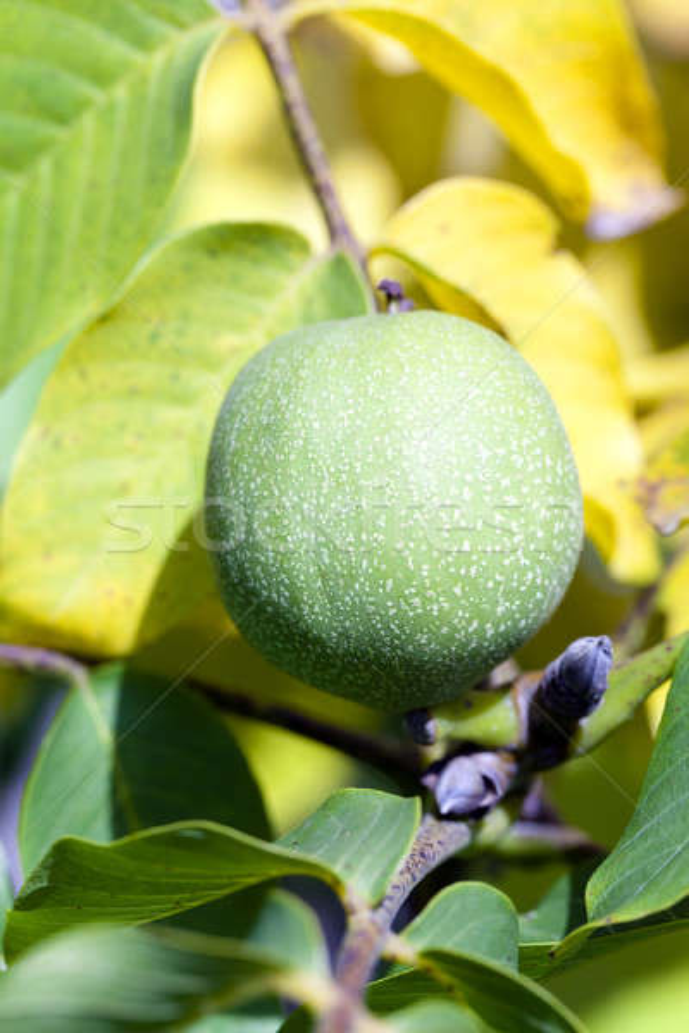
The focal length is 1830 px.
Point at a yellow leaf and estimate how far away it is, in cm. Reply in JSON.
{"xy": [543, 331], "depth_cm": 25.0}
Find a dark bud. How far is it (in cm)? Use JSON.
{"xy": [567, 698], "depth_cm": 21.0}
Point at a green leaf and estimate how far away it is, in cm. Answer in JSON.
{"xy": [135, 765], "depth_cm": 24.1}
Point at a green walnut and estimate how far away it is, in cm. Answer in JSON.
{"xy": [390, 505], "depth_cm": 19.8}
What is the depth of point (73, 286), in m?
0.239
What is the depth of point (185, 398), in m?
0.239
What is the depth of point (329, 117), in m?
0.297
